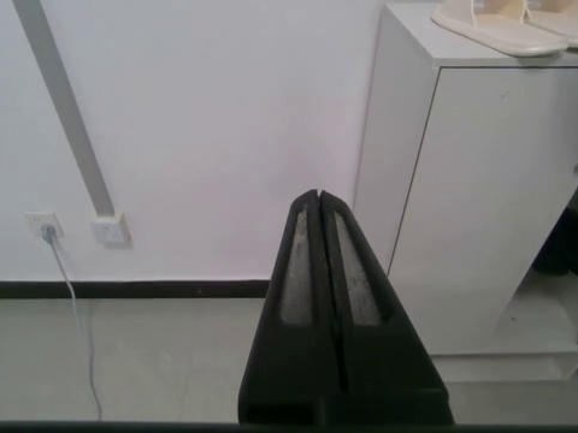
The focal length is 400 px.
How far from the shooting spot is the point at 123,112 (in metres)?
0.675

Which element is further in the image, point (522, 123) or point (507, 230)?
point (507, 230)

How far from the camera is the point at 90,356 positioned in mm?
867

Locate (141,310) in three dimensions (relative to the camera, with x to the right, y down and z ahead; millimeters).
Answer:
(-363, 232, 947)

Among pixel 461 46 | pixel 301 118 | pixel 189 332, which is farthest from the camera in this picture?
pixel 189 332

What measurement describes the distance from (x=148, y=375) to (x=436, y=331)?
1.996ft

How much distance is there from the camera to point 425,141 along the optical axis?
0.444 m

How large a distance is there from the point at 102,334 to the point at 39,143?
0.456 m

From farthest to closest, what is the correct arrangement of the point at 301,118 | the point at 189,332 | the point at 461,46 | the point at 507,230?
the point at 189,332
the point at 301,118
the point at 507,230
the point at 461,46

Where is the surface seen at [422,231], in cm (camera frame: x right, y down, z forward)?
(18.2, 2.1, 53.8)

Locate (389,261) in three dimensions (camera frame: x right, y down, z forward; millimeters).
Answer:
(147, 67, 575)

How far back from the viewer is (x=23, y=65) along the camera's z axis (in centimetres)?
61.8

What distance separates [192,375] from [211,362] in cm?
4.9

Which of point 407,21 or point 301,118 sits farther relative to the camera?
point 301,118

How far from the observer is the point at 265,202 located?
810 millimetres

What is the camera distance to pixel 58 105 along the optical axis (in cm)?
64.7

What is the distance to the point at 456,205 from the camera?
1.678 ft

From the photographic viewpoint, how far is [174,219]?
32.53 inches

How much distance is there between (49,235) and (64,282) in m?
0.151

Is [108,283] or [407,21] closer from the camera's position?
[407,21]

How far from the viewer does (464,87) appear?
40.6cm

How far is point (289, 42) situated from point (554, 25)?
0.357 metres

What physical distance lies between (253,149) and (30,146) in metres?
0.408
